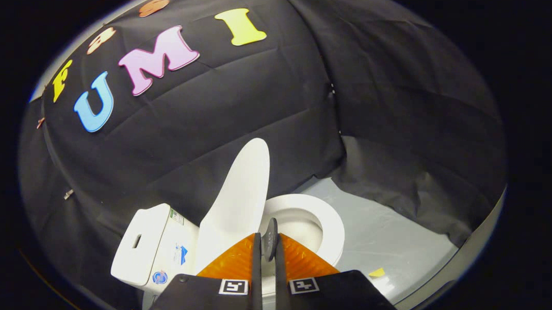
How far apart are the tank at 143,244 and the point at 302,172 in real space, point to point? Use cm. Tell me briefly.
Close to 100.9 centimetres.
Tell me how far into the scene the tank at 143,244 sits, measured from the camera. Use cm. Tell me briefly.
Roughly 30.9 centimetres.
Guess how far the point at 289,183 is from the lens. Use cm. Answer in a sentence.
The point at 289,183 sits about 110.9 centimetres away.
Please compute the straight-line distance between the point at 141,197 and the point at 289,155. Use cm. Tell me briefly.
Somewhere around 101.6 centimetres.
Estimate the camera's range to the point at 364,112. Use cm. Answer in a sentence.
The camera is 75.8 centimetres from the point at 364,112.
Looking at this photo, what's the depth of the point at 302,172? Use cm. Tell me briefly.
110.7 centimetres from the camera.
